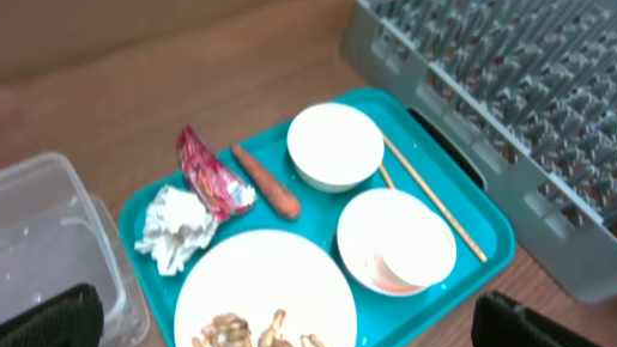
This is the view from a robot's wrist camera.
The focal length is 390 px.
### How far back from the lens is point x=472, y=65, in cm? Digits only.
61.1

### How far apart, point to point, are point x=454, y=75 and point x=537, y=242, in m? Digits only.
0.276

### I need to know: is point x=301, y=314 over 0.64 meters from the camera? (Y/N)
N

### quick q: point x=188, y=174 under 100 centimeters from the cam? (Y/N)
Y

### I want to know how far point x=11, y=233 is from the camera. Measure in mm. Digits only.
421

